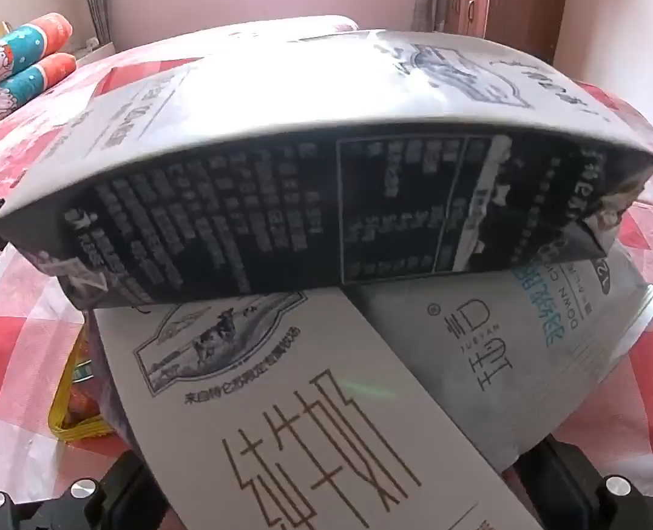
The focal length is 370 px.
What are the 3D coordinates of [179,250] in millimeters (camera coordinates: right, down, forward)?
(-27, -3, 64)

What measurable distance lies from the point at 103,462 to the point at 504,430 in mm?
128

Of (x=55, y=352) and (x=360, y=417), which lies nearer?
(x=360, y=417)

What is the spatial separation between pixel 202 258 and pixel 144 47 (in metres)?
1.847

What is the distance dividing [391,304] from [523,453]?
5.0cm

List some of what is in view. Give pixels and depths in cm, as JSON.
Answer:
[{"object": "milk carton", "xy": [338, 473], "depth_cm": 5.7}]

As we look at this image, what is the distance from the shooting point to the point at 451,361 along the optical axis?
7.6 centimetres

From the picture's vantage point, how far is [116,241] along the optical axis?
0.198 feet

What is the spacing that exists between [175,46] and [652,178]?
1.456 meters

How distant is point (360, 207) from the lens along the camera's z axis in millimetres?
61

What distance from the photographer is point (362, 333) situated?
72 millimetres

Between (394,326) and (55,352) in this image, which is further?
(55,352)

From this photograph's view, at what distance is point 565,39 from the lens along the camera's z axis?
3.295ft

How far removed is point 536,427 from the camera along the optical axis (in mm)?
73

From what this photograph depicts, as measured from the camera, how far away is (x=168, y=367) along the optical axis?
0.070 metres

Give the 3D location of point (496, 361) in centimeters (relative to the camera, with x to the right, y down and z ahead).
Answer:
(3.8, 2.1, 7.6)

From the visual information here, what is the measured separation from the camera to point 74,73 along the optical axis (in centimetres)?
140.1

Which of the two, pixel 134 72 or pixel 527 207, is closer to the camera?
pixel 527 207
